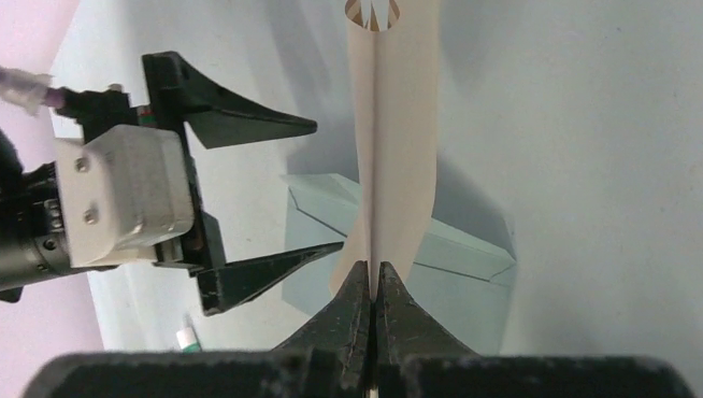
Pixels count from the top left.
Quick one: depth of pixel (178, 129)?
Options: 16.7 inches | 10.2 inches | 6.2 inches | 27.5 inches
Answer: 10.2 inches
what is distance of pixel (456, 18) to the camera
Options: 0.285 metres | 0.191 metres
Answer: 0.285 metres
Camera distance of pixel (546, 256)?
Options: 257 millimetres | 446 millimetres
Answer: 257 millimetres
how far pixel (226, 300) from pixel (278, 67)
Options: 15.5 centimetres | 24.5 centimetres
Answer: 24.5 centimetres
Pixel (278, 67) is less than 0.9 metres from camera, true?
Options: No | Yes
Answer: Yes
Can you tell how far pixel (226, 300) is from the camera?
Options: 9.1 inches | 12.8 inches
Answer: 9.1 inches
